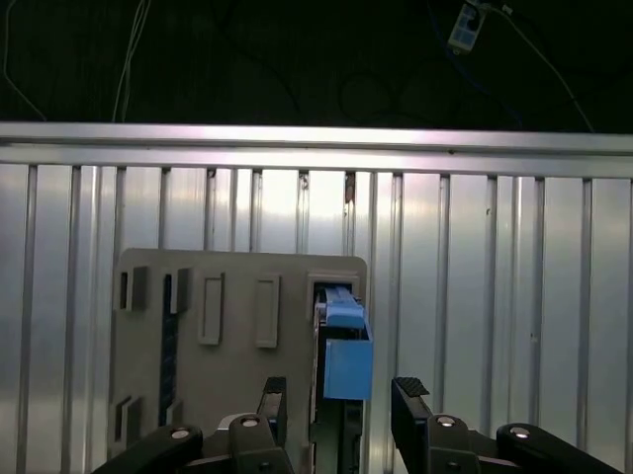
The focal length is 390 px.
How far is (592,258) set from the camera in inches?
12.81

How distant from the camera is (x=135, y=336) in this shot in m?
0.33

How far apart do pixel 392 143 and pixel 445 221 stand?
3.16 inches

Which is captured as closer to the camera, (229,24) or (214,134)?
(214,134)

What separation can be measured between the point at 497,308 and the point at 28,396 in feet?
1.35

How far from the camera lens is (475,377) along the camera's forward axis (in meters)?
0.33

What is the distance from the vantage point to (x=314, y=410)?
0.589 ft

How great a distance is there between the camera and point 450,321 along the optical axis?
0.33 metres

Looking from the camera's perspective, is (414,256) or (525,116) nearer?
(414,256)

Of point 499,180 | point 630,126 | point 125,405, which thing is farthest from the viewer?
point 630,126

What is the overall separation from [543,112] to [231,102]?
3.055 feet

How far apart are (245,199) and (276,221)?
0.03 m

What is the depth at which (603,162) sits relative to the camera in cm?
32.6

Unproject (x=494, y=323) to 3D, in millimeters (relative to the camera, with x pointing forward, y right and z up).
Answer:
(329, 151, -68)

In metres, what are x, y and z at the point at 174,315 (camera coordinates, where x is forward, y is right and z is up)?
(0.317, -0.114, -0.059)

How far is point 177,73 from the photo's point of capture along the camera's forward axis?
1.19m

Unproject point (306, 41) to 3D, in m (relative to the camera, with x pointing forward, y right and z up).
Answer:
(1.174, -0.026, 0.606)

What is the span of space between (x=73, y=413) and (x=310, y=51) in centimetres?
112.4

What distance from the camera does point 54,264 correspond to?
1.111 feet

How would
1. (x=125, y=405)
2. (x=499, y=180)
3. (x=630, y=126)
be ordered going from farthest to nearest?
(x=630, y=126), (x=499, y=180), (x=125, y=405)

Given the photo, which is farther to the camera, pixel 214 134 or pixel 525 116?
pixel 525 116

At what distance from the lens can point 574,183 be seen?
12.89 inches

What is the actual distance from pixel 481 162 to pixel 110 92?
48.54 inches
